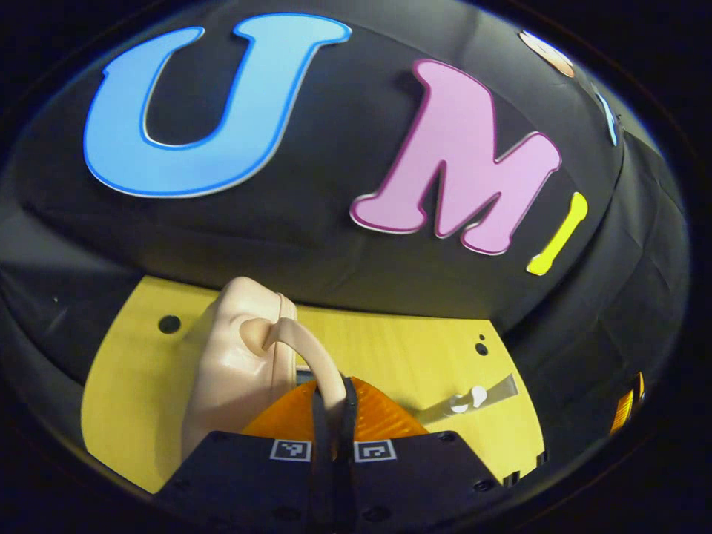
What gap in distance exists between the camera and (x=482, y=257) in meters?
0.461

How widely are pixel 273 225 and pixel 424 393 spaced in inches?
19.85

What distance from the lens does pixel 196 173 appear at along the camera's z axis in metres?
0.224

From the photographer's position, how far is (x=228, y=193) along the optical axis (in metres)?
0.268

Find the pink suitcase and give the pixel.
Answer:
(233, 356)

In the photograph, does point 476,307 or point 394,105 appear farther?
point 476,307

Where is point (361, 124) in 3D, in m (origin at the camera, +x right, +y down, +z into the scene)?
(0.009, -0.184, 0.230)

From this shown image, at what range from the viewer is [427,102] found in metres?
0.213

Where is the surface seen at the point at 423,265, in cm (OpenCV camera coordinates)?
(13.2, -0.3, 46.2)

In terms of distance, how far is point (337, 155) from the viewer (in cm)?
25.9

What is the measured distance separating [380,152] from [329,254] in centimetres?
20.6

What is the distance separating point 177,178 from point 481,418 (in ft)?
2.677

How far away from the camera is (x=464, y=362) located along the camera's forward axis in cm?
58.1

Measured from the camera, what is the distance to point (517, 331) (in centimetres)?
90.3

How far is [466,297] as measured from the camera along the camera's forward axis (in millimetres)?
588

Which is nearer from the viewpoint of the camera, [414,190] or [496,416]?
[414,190]

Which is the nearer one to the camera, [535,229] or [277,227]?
[277,227]

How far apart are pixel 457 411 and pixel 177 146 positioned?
0.613 metres
